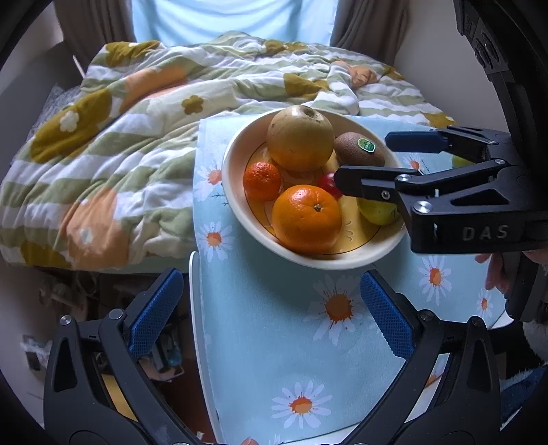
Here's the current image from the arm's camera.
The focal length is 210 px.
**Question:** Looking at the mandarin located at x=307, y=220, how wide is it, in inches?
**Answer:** 2.1 in

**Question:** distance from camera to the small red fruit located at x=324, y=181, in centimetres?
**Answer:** 20.3 cm

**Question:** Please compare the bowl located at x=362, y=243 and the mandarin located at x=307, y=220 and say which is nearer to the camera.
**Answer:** the mandarin

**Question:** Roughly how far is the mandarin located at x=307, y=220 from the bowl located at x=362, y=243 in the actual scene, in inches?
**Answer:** 3.1 in

